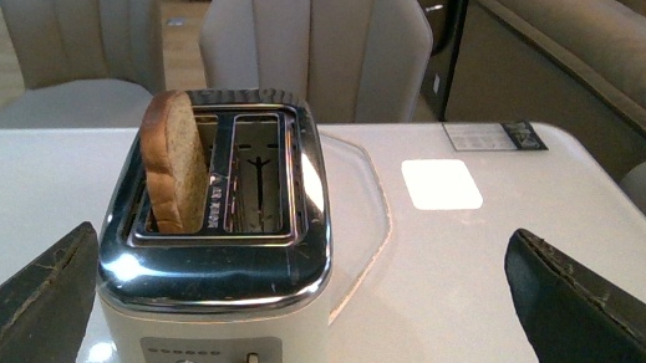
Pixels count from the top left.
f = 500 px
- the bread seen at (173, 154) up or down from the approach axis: down
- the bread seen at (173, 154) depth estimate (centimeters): 34.9
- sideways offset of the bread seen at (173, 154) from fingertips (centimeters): left 7.0
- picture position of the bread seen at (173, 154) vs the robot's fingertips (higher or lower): higher
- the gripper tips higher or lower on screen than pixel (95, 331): higher
